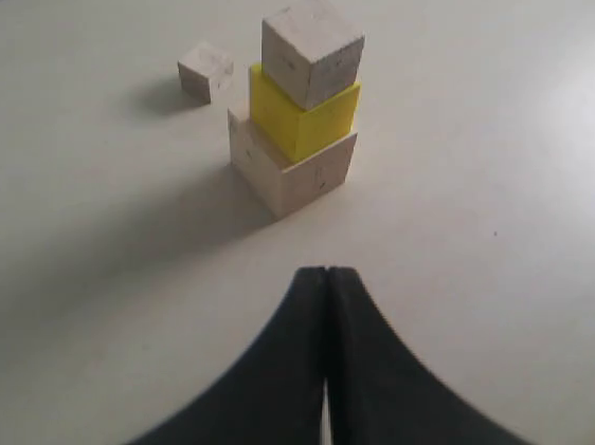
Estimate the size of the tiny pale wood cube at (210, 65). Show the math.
Physical size ≈ 5.8 cm
Endpoints: (184, 90), (226, 52)
Apparent size = sqrt((226 - 184)^2 + (90 - 52)^2) = 57 px
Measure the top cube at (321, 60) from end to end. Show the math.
Physical size ≈ 7.0 cm
Endpoints: (275, 14), (347, 86)
Apparent size = sqrt((347 - 275)^2 + (86 - 14)^2) = 102 px
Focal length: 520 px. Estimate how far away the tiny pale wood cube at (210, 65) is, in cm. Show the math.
Depth = focal length * physical size / apparent size = 520 * 5.8 / 57 = 52.9 cm
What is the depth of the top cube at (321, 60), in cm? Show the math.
Depth = focal length * physical size / apparent size = 520 * 7.0 / 102 = 35.7 cm
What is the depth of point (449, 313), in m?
0.43
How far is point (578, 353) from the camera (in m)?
0.42
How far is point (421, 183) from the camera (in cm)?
50.9
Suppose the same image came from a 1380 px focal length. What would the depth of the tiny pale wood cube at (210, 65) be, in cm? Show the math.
Depth = focal length * physical size / apparent size = 1380 * 5.8 / 57 = 140.4 cm
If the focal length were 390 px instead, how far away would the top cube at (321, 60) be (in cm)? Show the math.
Depth = focal length * physical size / apparent size = 390 * 7.0 / 102 = 26.8 cm
